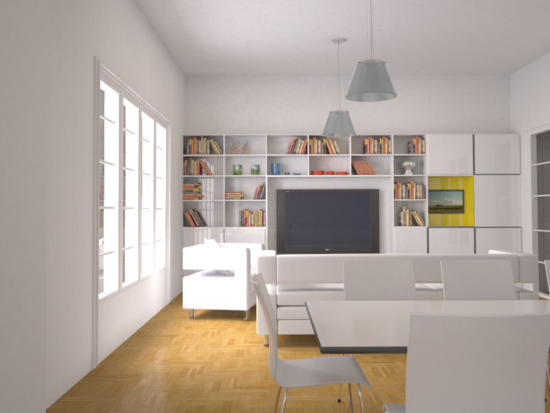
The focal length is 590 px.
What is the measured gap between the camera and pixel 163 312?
24.2ft

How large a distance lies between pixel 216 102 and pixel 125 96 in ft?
13.1

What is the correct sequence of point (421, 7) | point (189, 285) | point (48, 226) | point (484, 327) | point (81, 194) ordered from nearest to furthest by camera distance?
point (484, 327)
point (48, 226)
point (81, 194)
point (421, 7)
point (189, 285)

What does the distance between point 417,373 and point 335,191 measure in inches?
298

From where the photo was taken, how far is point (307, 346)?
5.52m

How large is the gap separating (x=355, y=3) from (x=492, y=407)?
5.19 metres

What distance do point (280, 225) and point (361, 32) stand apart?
343 centimetres

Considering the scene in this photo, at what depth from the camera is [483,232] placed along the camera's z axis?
928 cm

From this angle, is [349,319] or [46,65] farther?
[46,65]

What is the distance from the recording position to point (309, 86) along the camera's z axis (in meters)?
9.69

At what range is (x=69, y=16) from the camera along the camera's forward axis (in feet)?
13.7

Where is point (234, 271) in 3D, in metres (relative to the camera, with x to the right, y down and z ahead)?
(-0.51, 0.82, 7.43)

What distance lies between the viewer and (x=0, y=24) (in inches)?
108

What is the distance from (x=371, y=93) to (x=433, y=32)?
262 cm

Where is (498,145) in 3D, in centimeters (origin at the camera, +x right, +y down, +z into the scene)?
(354, -96, 930)

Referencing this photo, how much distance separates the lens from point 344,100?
31.8ft

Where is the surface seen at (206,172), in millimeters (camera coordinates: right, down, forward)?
(-1082, -539, 9352)

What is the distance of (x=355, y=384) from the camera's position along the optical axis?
4.32m

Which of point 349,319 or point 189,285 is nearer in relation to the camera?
point 349,319

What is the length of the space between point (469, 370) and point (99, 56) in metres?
4.05

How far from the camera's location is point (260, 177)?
9.53 meters

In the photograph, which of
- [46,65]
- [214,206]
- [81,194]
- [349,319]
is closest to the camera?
[349,319]

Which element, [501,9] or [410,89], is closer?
[501,9]
